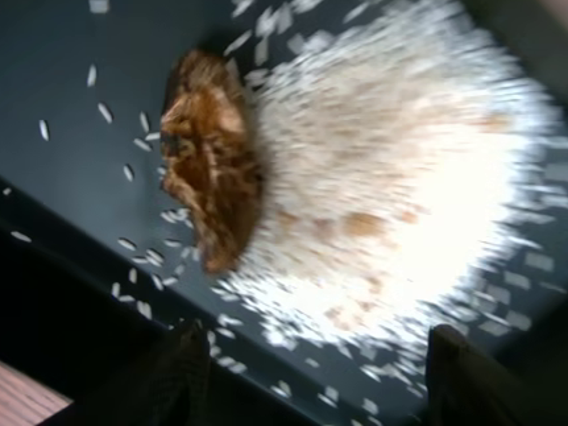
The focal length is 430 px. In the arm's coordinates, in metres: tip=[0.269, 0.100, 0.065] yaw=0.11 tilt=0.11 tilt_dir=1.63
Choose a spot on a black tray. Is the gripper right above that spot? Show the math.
Black tray: pixel (3, 37)
Spot straight below the gripper: (315, 221)
Offset right in the image ≈ -0.103 m
Offset up in the image ≈ 0.063 m
Image right, in the arm's axes = (cos(yaw), sin(yaw)) = (cos(0.11), sin(0.11)) = (0.994, 0.110)
Image up, in the arm's axes = (-sin(yaw), cos(yaw)) = (-0.110, 0.994)
Move = offset right · image right + offset up · image up = -0.103 · (0.994, 0.110) + 0.063 · (-0.110, 0.994) = (-0.109, 0.051) m
New position = tip + move = (0.269, 0.100) + (-0.109, 0.051) = (0.160, 0.151) m
Length of the move = √((-0.109)² + 0.051²) = 0.120 m
Lined up (within 0.02 m)? 0.120 ≥ 0.02, so no
